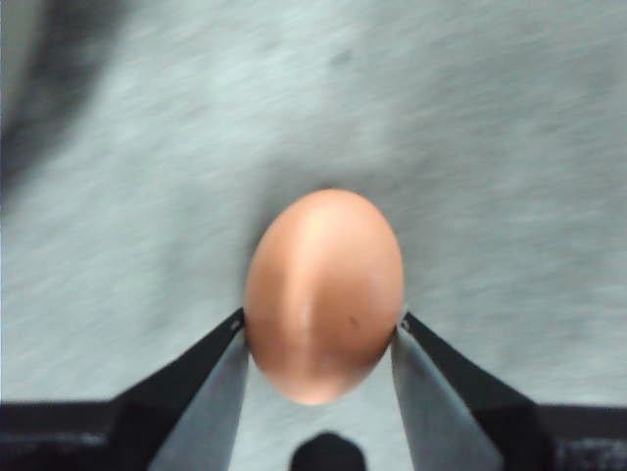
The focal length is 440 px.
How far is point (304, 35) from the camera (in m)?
0.15
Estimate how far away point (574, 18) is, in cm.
14.6
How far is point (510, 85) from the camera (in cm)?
14.7
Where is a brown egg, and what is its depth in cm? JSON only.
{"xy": [323, 306], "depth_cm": 10.3}
